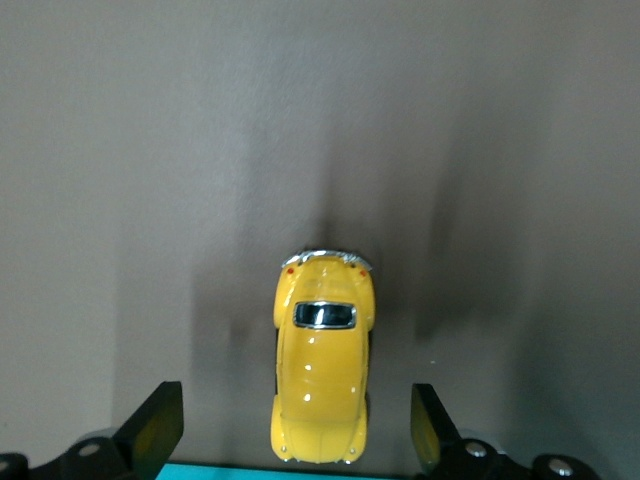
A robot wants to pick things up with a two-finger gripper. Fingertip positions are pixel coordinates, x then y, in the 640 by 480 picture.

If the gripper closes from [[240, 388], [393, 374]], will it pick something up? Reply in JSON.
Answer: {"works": true}

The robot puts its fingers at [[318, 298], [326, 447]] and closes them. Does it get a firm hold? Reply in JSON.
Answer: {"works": false, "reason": "finger_hits_object"}

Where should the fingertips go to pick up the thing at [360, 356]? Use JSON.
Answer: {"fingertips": [[256, 353], [385, 358]]}

